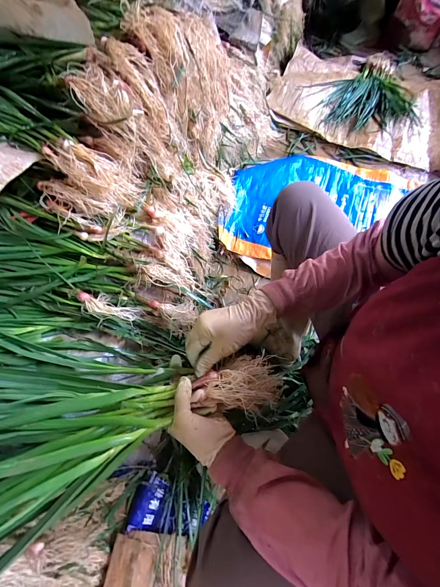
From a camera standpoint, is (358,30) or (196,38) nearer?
(196,38)

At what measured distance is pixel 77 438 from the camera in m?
0.345

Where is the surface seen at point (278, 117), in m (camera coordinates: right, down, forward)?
(0.255, -0.770, 1.221)

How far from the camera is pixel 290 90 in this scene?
4.091ft

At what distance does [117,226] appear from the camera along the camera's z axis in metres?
0.527

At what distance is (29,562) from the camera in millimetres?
367

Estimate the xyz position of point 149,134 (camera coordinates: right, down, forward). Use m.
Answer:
(-0.134, -0.302, 0.529)

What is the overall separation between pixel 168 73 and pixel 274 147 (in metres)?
0.760

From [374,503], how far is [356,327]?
0.153 metres

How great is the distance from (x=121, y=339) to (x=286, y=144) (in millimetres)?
1089

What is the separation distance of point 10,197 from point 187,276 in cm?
34.7

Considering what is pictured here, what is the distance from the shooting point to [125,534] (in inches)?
24.11

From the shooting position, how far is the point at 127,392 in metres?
0.381

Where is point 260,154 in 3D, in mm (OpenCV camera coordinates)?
(166, -575, 1149)

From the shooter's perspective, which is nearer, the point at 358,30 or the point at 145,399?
the point at 145,399

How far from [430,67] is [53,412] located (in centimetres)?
210.0

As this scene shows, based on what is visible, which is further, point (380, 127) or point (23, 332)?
point (380, 127)

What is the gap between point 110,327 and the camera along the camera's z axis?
0.529 metres

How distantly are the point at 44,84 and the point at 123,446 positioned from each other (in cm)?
59.5

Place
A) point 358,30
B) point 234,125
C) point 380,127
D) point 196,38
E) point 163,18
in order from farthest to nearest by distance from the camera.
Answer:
point 358,30
point 380,127
point 234,125
point 196,38
point 163,18

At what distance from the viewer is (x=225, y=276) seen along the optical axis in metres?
0.903

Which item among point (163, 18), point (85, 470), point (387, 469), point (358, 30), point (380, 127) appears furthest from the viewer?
point (358, 30)

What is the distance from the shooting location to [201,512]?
2.062 ft
